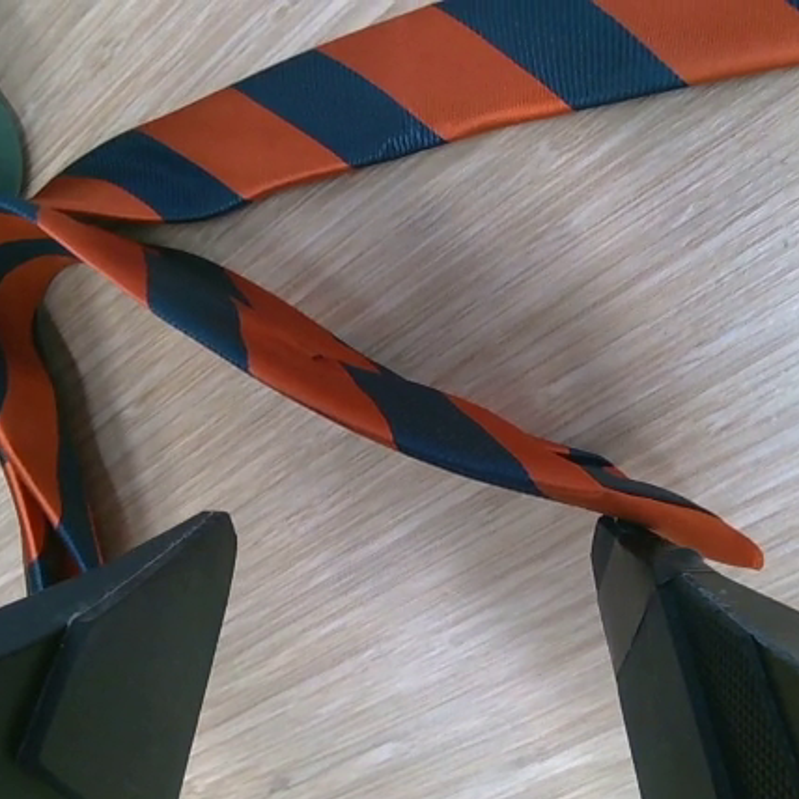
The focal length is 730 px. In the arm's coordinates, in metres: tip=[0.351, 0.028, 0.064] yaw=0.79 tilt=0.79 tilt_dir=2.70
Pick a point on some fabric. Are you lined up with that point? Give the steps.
Fabric: at (445, 73)
Going straight down, the gripper lands at: (473, 489)
Error right in the picture ≈ -0.007 m
Error up in the picture ≈ 0.103 m
Picture right, in the arm's axes = (cos(yaw), sin(yaw)) = (cos(0.79), sin(0.79)) = (0.704, 0.710)
Picture up, in the arm's axes = (-sin(yaw), cos(yaw)) = (-0.710, 0.704)
Move = error right × picture right + error up × picture up = -0.007 × (0.704, 0.710) + 0.103 × (-0.710, 0.704) = (-0.078, 0.068) m
Target = tip + move = (0.351, 0.028) + (-0.078, 0.068) = (0.273, 0.096) m
Distance to move = √((-0.078)² + 0.068²) = 0.103 m
Lined up (within 0.02 m)? 0.103 ≥ 0.02, so no
